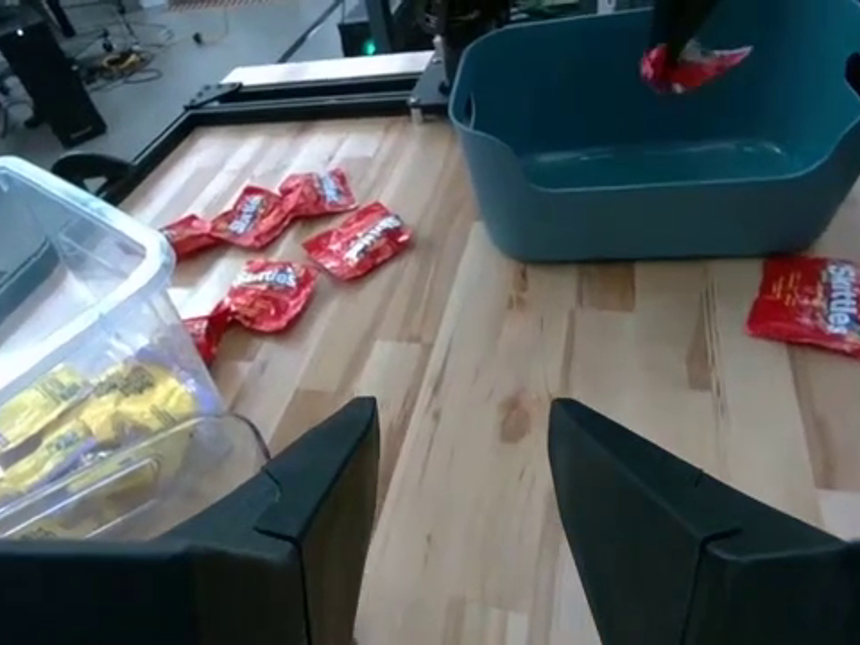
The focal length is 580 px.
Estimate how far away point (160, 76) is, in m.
3.618
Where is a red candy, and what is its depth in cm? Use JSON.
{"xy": [821, 303], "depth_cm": 36.3}
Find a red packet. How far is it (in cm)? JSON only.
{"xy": [352, 248], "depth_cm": 48.9}
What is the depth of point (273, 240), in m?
0.536
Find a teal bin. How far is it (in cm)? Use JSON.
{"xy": [599, 199], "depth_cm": 38.0}
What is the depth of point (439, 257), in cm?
47.8
